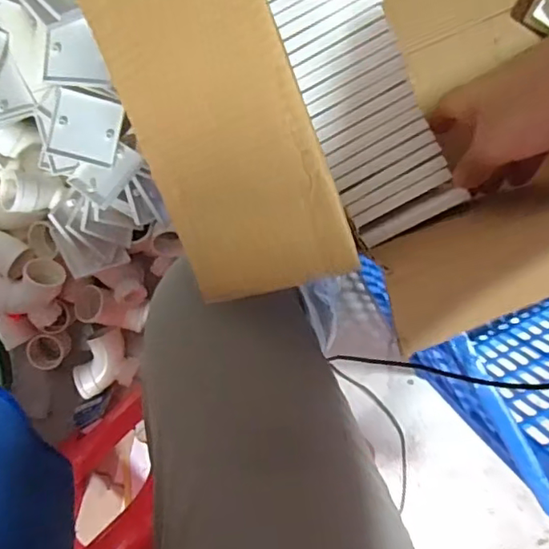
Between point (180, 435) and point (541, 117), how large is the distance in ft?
0.964

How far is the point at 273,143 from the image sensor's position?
31.8 centimetres

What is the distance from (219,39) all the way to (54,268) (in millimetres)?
550

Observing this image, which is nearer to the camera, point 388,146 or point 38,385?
point 388,146

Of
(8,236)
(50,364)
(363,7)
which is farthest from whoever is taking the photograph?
(50,364)

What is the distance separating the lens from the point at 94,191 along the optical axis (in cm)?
70.5

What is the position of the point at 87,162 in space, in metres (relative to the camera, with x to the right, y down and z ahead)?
(-0.242, -0.145, 0.712)

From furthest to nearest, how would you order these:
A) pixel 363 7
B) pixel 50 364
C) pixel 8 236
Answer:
pixel 50 364, pixel 8 236, pixel 363 7

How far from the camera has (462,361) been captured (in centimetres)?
53.0

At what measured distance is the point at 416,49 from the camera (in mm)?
478

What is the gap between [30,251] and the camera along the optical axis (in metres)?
0.775

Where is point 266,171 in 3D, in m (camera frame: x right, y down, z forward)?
(-0.006, -0.060, 0.326)

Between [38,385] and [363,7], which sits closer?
[363,7]

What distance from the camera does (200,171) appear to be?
34.4 cm

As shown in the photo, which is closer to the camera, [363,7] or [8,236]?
[363,7]

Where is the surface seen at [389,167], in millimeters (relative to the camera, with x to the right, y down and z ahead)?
(80, -76, 406)

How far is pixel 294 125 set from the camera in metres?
0.309

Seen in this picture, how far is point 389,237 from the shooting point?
41.2 centimetres

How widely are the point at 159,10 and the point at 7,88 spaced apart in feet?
1.616

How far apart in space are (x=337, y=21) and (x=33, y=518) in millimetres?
368

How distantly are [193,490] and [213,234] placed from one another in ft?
0.580

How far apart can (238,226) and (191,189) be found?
38 mm

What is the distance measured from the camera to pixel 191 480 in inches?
15.16
